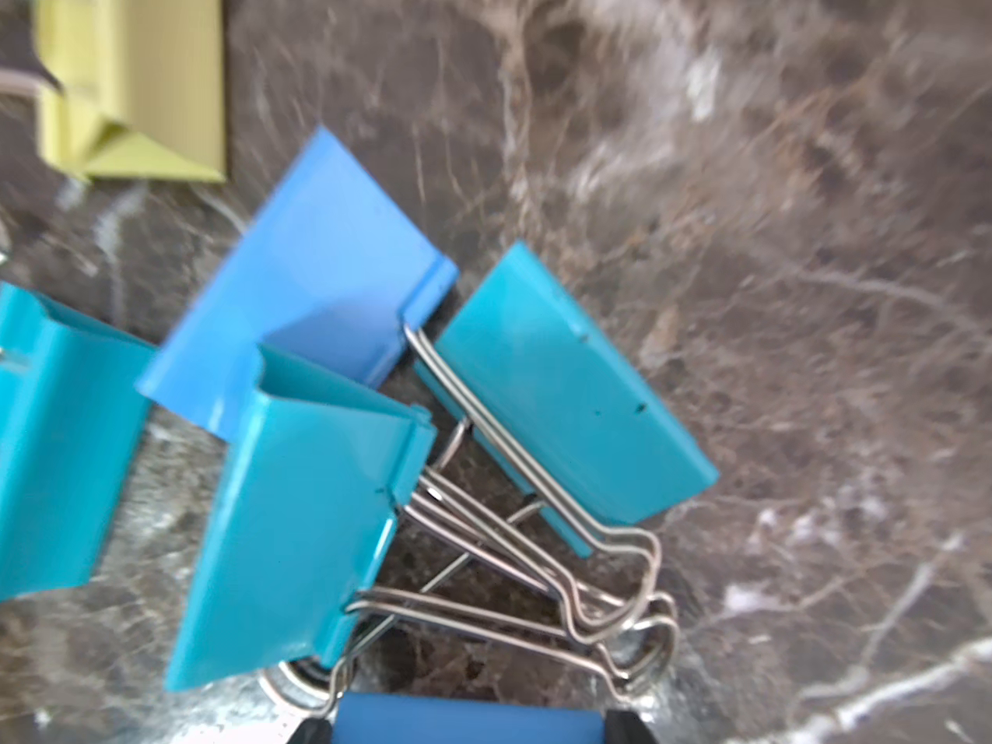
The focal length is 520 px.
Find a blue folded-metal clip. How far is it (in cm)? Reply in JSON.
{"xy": [521, 343], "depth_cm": 9.2}
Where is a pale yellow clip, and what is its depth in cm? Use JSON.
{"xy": [127, 38], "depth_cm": 8.7}
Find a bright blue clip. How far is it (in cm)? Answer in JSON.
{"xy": [324, 463], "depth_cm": 8.3}
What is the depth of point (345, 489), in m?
0.09
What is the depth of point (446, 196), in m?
0.11
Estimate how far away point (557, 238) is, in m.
0.11
